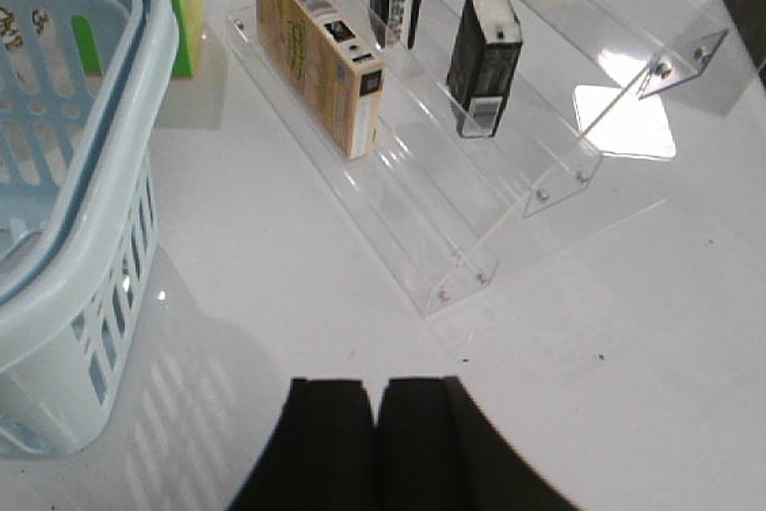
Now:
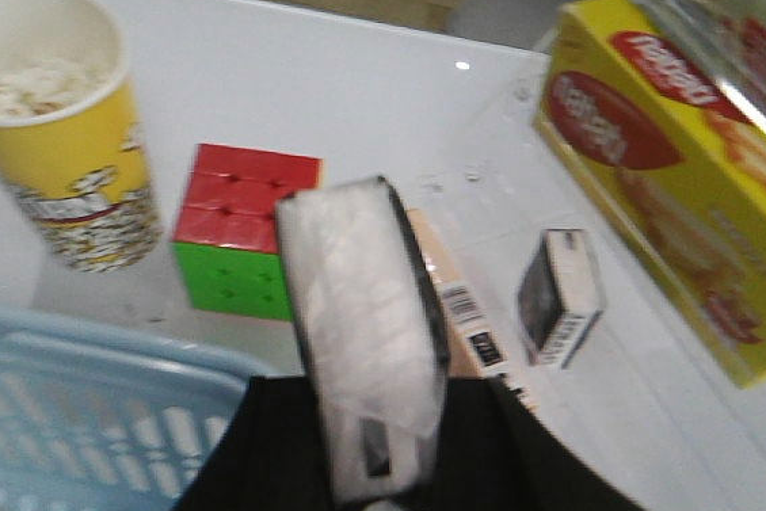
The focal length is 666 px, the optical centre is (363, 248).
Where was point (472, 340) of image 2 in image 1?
[326, 27]
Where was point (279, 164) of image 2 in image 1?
out of view
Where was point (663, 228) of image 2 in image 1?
out of view
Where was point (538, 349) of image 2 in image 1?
[385, 23]
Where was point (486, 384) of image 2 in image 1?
on the gripper
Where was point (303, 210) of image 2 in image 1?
out of view
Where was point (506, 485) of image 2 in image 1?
on the gripper
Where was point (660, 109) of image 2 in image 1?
out of view
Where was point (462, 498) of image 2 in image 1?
on the gripper
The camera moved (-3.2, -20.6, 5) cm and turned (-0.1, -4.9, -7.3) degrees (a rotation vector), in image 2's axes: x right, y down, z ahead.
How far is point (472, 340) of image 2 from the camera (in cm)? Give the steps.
In image 1: (326, 27)
Lens distortion: small
Corrected for the turn = (326, 27) rotated by (0.1, 4.9, 7.3) degrees = (411, 26)
Disparity in y = 26 - 340 = -314 px
Pixels from centre = 26 - 248 = -222 px
Depth = (focal length * move down - pixels from centre * move ahead) / disparity = (666 * (-20.6) - (-222) * 5) / (-314) = (-13719.6 - (-1110)) / (-314) = -12609.6 / (-314) = 40.2 cm
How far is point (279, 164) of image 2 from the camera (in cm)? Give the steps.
In image 1: out of view, so can't triangulate
Estimated depth: about 46.2 cm
